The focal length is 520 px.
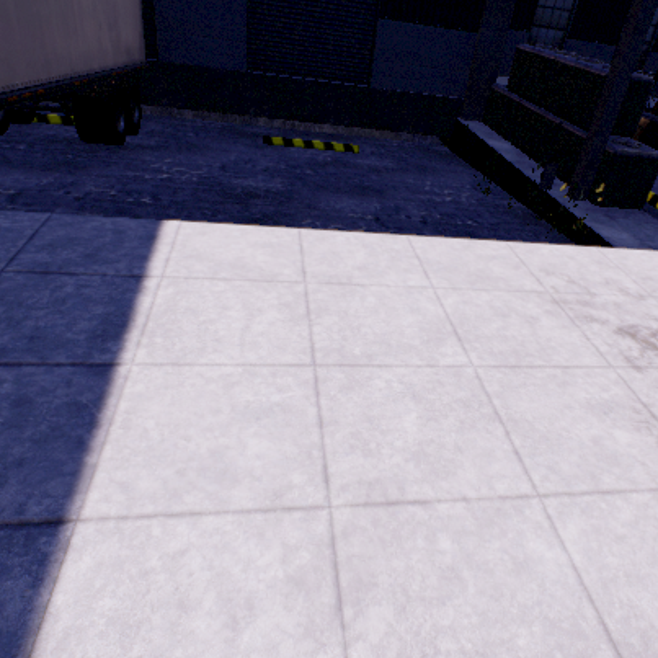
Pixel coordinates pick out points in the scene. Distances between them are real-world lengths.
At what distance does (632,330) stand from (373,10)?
10885 millimetres

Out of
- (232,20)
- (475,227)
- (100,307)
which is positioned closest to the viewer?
(100,307)

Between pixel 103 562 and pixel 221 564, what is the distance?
0.53 metres

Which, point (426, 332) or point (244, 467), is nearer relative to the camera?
point (244, 467)

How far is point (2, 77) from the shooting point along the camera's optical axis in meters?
5.78

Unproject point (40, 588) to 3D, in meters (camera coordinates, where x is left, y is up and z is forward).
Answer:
(1.25, -1.14, 2.42)

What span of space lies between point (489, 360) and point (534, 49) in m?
9.64

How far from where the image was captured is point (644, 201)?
855cm

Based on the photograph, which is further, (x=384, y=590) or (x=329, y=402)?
(x=329, y=402)

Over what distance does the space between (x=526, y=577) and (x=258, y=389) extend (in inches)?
78.9

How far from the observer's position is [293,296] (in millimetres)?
4694

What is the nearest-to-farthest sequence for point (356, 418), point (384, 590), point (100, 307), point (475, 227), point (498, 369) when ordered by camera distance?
1. point (384, 590)
2. point (356, 418)
3. point (498, 369)
4. point (100, 307)
5. point (475, 227)

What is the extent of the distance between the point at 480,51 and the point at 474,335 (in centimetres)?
1100

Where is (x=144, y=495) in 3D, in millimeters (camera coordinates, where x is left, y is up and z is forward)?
(951, -878, 2857)

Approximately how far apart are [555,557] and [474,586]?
518 mm

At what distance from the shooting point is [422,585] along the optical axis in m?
2.51

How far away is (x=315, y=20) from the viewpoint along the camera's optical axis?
1240 cm

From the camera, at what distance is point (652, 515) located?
2.93 metres

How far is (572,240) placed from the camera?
8134mm

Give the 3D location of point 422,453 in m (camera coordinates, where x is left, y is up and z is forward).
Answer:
(-0.60, -0.78, 3.23)

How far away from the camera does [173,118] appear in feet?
44.9

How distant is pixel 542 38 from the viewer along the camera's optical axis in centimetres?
1823

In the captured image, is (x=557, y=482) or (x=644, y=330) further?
(x=644, y=330)
